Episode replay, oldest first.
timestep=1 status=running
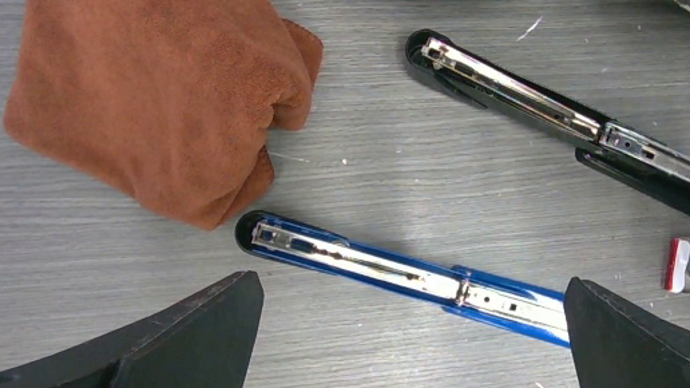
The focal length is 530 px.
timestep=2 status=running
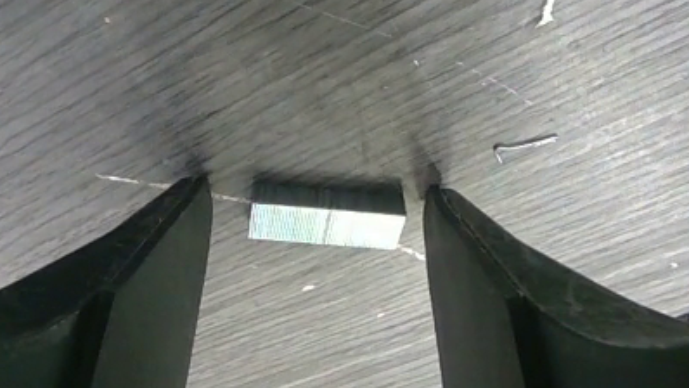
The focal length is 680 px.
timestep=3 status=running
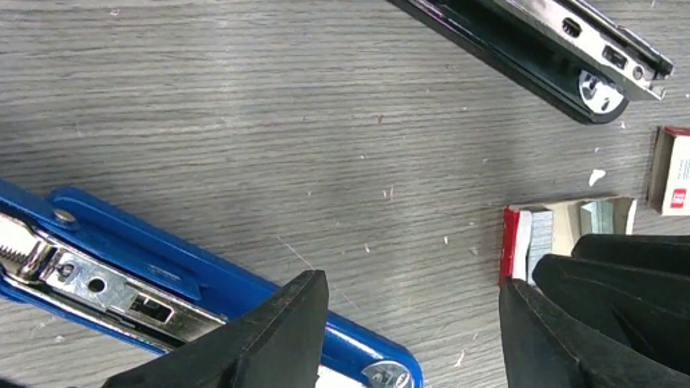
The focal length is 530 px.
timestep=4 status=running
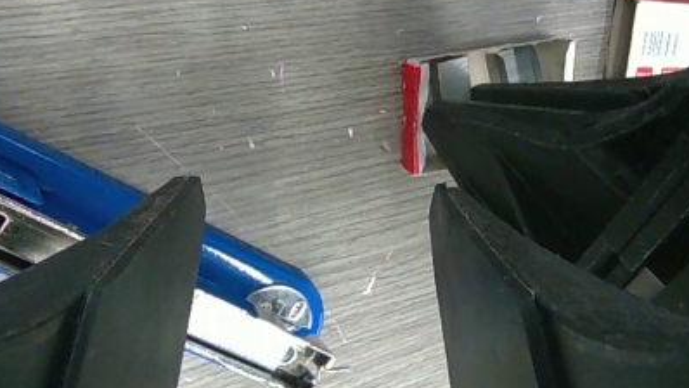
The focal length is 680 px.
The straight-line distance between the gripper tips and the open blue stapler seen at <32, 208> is 67 mm.
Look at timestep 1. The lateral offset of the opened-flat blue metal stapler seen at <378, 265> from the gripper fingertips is 23 mm to the left.
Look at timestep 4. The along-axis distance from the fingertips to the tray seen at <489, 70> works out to 83 mm.
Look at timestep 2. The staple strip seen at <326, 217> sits 7 mm from the gripper's fingertips.
